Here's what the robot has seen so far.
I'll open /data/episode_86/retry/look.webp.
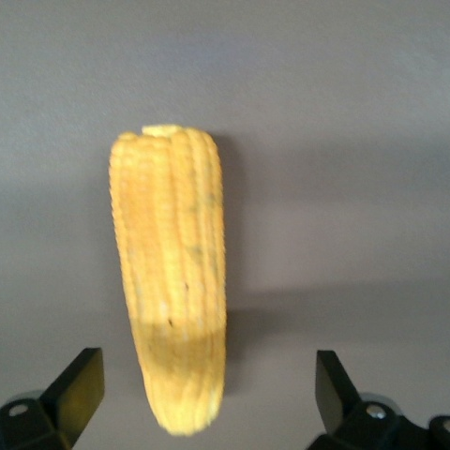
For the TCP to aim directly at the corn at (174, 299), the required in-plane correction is 1.6 centimeters left and 2.9 centimeters up.
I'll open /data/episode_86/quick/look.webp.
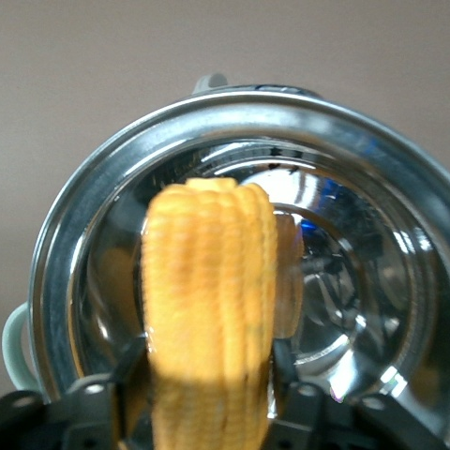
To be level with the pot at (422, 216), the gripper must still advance 0.5 centimeters.
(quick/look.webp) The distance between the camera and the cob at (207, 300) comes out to 14.0 centimeters.
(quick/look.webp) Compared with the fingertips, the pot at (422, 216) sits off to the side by 9.4 centimeters right.
